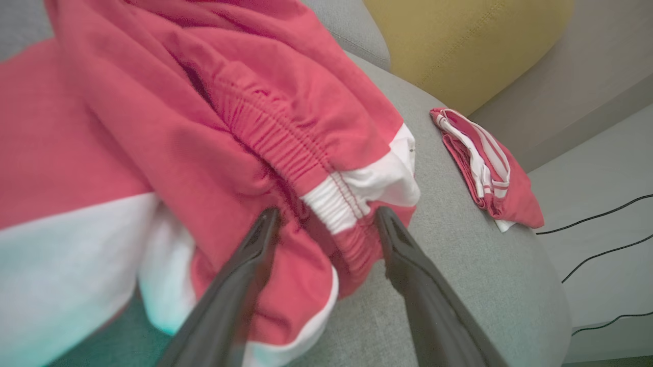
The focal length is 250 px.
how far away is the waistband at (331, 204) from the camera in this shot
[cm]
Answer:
~9.7 centimetres
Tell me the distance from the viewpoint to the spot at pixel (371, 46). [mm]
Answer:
~531 millimetres
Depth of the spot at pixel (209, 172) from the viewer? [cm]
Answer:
~9.1 centimetres
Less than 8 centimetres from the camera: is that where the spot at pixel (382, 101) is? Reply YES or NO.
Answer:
NO
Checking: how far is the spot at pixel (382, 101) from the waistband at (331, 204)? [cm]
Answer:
~9.9 centimetres
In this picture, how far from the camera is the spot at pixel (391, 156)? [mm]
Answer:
~111 millimetres
